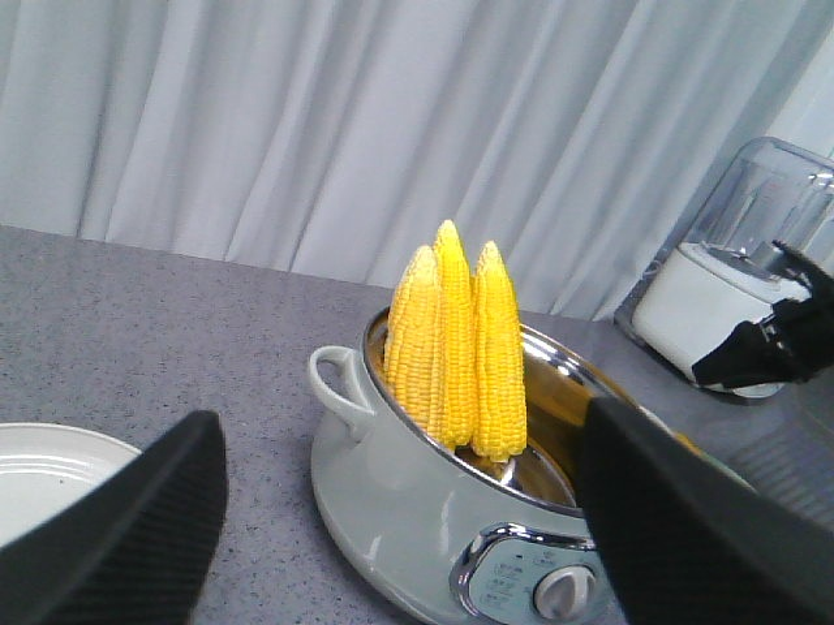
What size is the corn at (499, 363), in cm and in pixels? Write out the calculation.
True size ~ 17.3 cm
Endpoints: (499, 250), (499, 461)
Apparent size = 461 - 250 = 211 px
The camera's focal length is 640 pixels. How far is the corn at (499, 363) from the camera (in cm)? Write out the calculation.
Depth = focal length * true size / apparent size = 640 * 17.3 / 211 = 52.5 cm
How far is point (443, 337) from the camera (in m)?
0.477
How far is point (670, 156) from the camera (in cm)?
93.2
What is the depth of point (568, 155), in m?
0.870
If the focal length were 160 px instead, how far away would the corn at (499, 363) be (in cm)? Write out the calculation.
Depth = focal length * true size / apparent size = 160 * 17.3 / 211 = 13.1 cm
